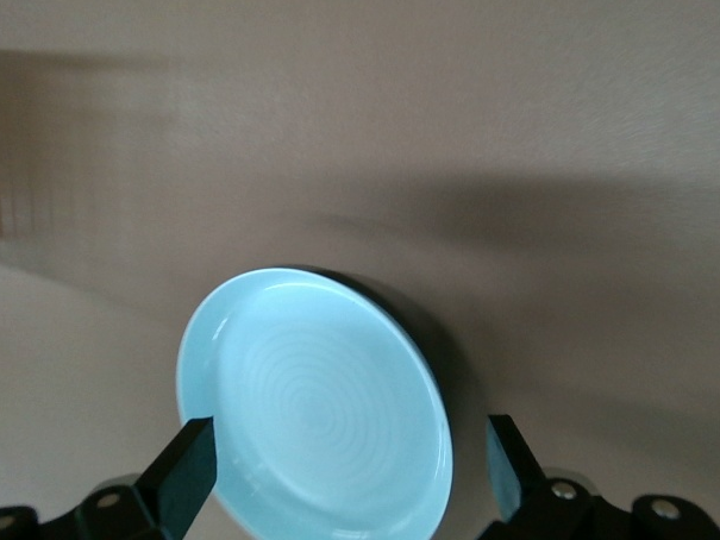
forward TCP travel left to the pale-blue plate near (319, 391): 0.11 m
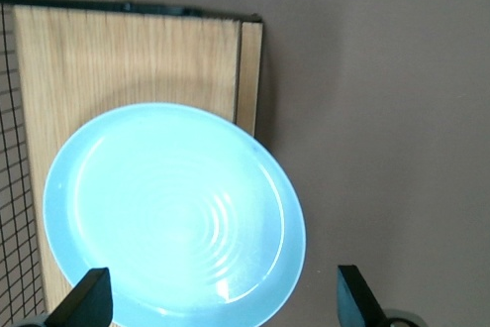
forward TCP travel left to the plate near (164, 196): 0.10 m
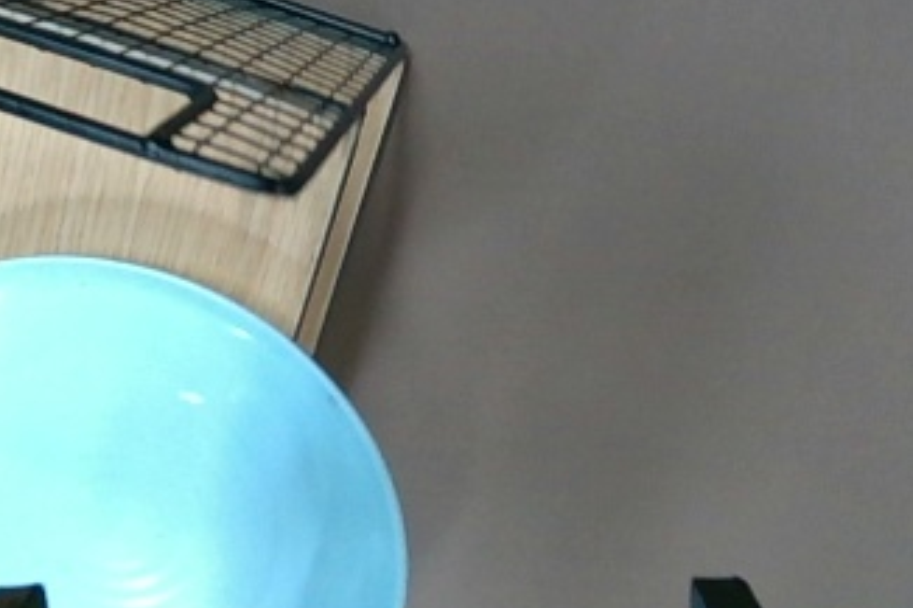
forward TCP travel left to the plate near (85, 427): 0.16 m
